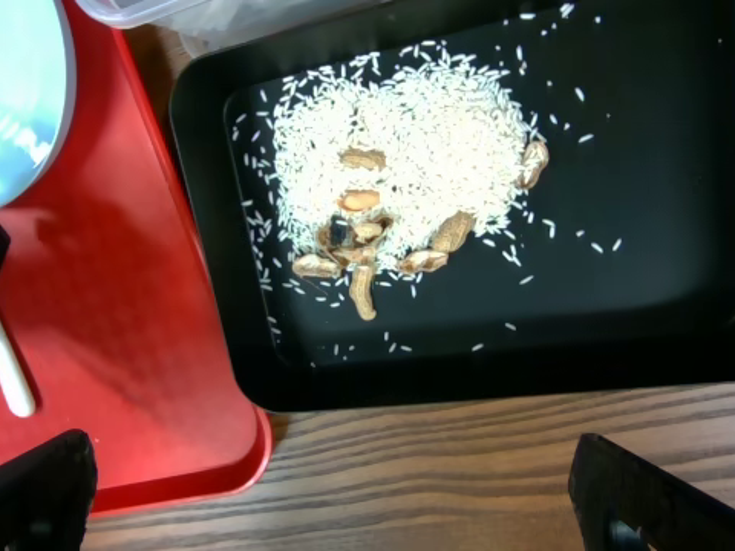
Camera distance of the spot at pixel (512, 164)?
25.3 centimeters

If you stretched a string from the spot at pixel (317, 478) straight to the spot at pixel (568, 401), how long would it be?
16.1 centimeters

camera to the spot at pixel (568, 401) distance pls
28.0 centimeters

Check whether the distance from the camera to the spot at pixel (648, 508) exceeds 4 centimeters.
yes

